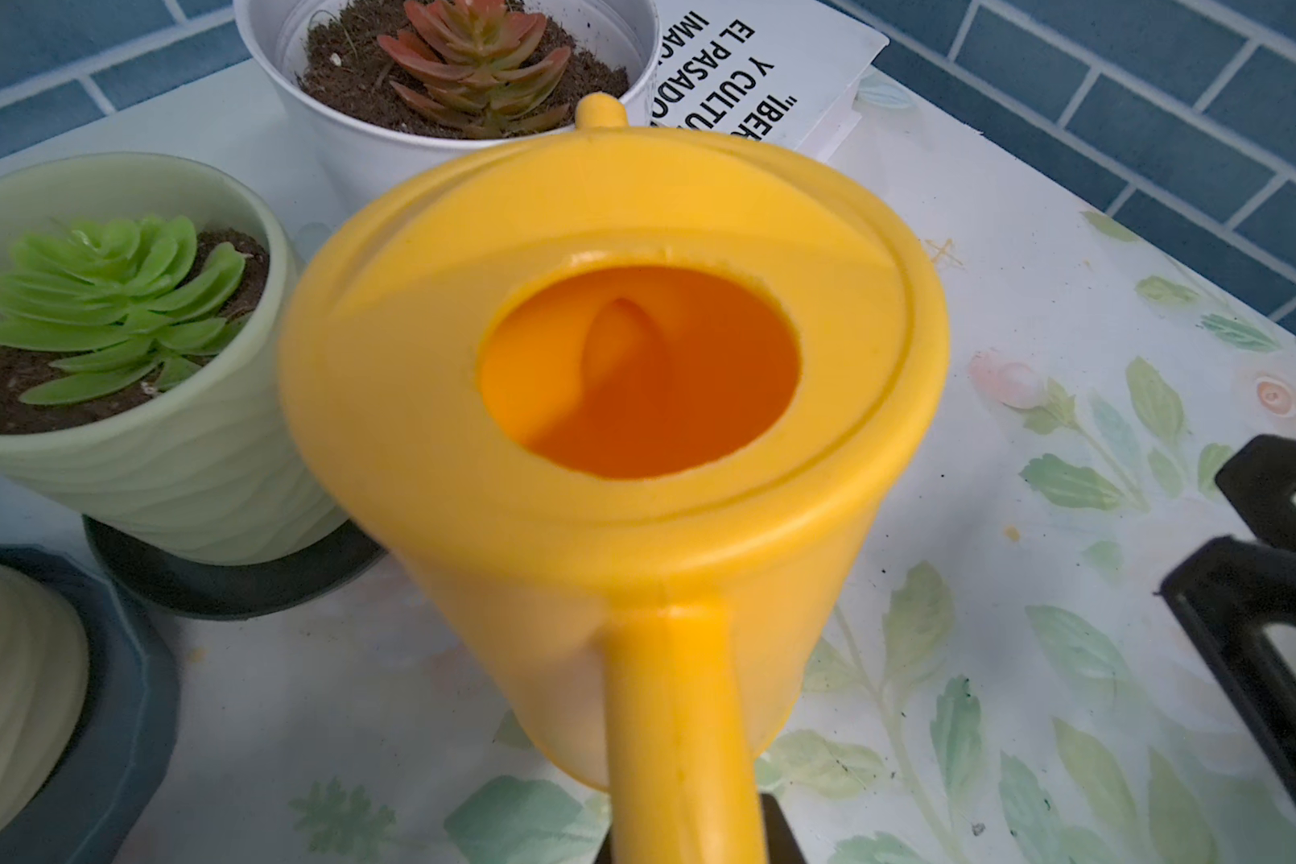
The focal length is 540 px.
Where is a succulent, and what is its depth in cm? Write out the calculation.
Pixel: (89, 296)
Edge pixels: (99, 225), (121, 388)
Size in the image = √((121 − 99)² + (388 − 225)²) = 164 px
Actual size ≈ 4.7 cm
Depth = focal length × actual size ÷ size in the image = 540 × 4.7 ÷ 164 = 15.5 cm
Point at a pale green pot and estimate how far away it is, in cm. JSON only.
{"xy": [186, 471], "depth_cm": 14.5}
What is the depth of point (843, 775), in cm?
21.1
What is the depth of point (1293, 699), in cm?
9.2
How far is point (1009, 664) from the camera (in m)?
0.236
